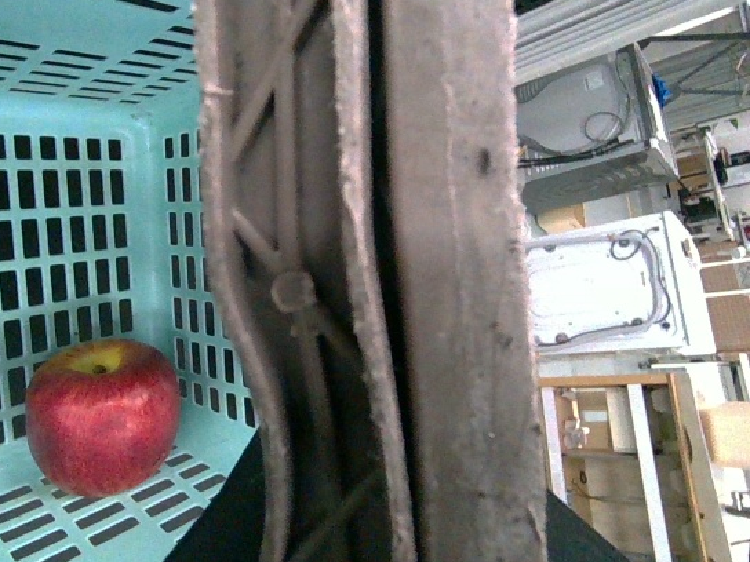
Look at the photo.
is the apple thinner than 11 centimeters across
yep

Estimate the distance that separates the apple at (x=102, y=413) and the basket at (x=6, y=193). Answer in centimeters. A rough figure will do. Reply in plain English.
Best guess: 13 centimeters.

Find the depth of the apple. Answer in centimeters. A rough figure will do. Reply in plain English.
26 centimeters or so.

